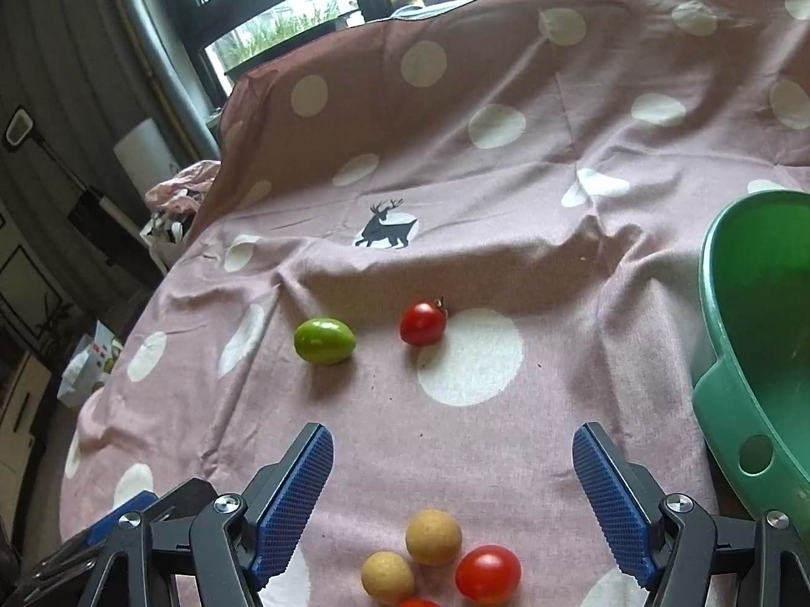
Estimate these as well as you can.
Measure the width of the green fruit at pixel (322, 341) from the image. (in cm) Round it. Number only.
3
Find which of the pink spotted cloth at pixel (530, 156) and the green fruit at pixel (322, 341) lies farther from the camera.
pink spotted cloth
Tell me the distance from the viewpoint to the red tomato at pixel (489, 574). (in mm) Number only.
130
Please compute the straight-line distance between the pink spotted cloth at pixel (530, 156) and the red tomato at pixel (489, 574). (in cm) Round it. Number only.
37
